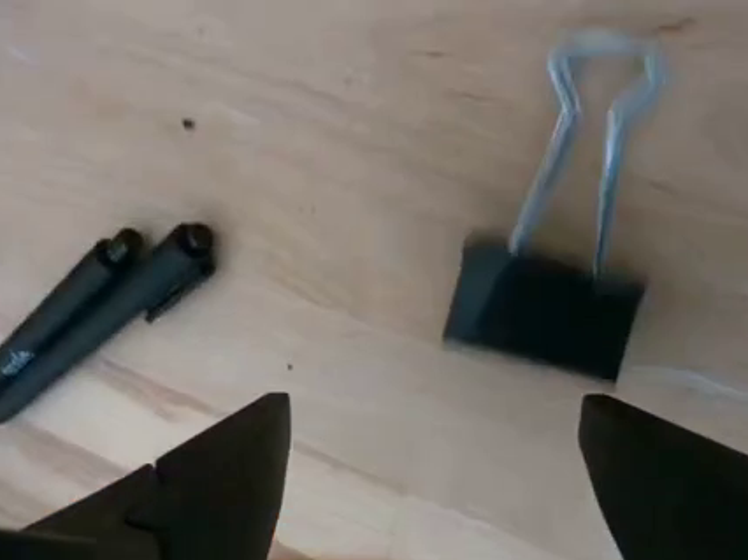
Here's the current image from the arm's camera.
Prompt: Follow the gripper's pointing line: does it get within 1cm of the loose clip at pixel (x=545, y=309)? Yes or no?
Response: no

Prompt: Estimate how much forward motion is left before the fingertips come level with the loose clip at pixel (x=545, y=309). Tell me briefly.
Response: Approx. 0.6cm.

